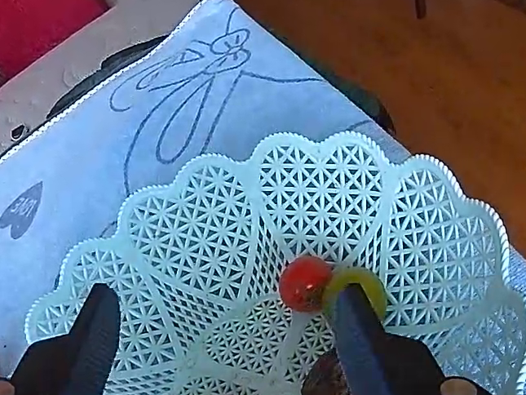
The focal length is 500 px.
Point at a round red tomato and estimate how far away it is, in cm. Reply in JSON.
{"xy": [302, 281], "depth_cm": 21.9}
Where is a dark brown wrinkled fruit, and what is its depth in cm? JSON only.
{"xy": [325, 392], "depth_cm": 17.4}
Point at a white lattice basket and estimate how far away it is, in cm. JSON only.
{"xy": [194, 259], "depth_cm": 26.6}
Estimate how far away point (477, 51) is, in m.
1.39
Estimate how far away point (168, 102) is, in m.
0.44
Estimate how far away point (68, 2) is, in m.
2.86
